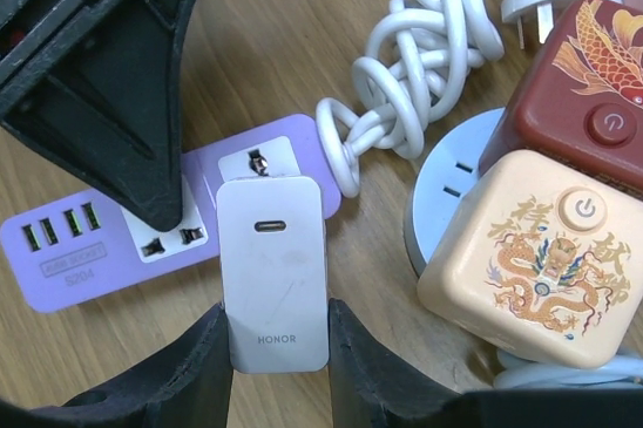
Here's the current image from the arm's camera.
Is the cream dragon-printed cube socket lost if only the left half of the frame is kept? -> Yes.
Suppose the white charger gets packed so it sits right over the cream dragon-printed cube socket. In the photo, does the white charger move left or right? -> Right.
